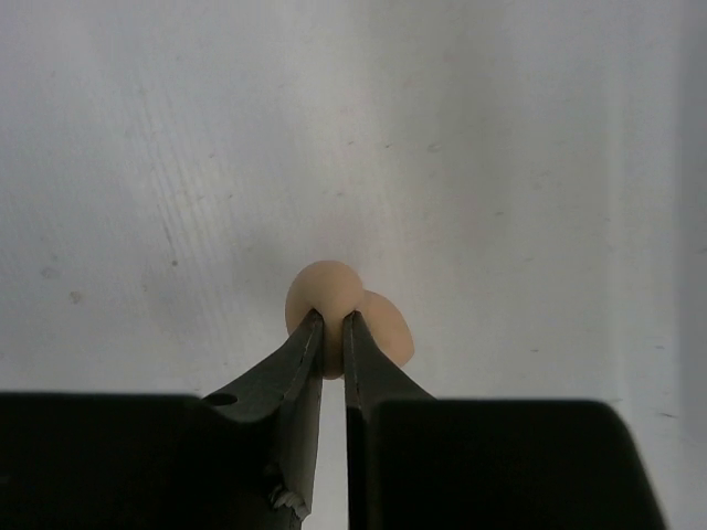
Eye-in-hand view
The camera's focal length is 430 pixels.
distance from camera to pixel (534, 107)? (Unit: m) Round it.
About 0.21 m.

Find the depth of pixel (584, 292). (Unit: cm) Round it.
About 25 cm.

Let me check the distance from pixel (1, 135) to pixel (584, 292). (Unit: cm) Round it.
About 30 cm.

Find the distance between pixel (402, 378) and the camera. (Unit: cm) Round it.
About 9 cm.

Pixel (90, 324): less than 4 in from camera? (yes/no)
No.

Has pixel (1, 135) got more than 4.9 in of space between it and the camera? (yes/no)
Yes.

